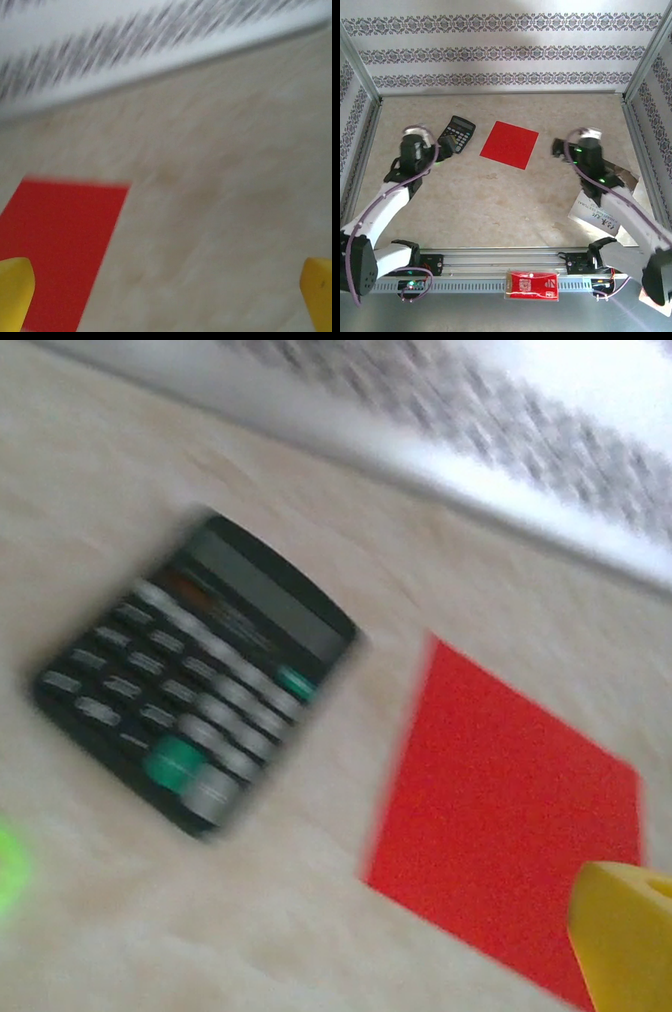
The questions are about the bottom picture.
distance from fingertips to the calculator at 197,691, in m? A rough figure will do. Something like 0.20 m.
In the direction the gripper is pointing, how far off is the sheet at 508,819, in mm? It's 219 mm.
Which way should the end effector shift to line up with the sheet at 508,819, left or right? right
